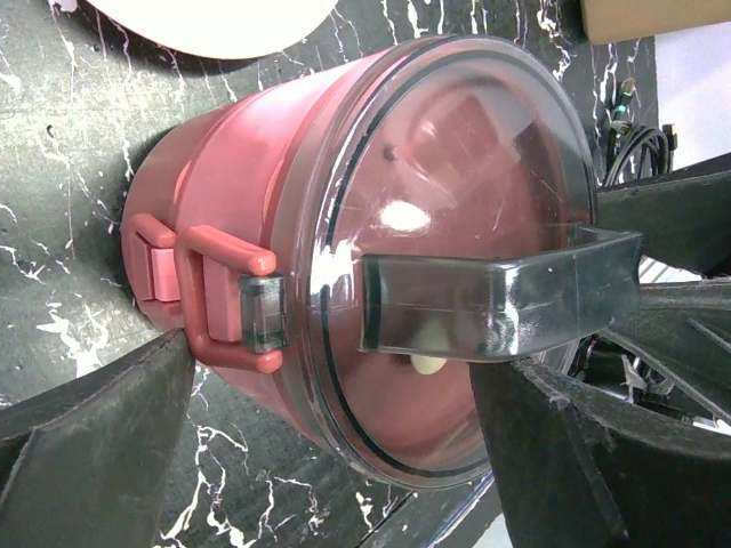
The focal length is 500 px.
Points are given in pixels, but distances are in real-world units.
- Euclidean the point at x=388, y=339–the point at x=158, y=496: 68 millimeters.
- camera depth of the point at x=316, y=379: 122 millimeters.
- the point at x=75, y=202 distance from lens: 236 millimeters.
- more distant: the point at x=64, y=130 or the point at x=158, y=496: The point at x=64, y=130.
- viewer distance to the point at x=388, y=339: 122 millimeters.
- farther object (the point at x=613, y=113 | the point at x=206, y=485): The point at x=613, y=113.
